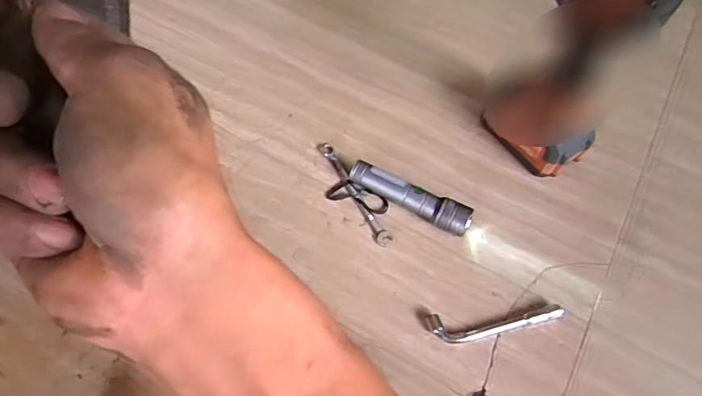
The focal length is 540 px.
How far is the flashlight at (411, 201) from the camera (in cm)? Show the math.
Edges: (349, 171), (470, 225)
Real size across the view ≈ 15.5 cm
Size in pixels = sqrt((470 - 349)^2 + (225 - 171)^2) = 133 px
Depth = focal length * real size / size in pixels = 540 * 15.5 / 133 = 62.9 cm
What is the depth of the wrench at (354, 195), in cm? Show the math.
Edges: (318, 144), (385, 246)
Real size across the view ≈ 14.8 cm
Size in pixels = sqrt((385 - 318)^2 + (246 - 144)^2) = 122 px
Depth = focal length * real size / size in pixels = 540 * 14.8 / 122 = 65.5 cm
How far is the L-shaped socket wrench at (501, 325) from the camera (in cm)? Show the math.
Edges: (423, 325), (564, 314)
Real size across the view ≈ 14.8 cm
Size in pixels = sqrt((564 - 423)^2 + (325 - 314)^2) = 141 px
Depth = focal length * real size / size in pixels = 540 * 14.8 / 141 = 56.7 cm
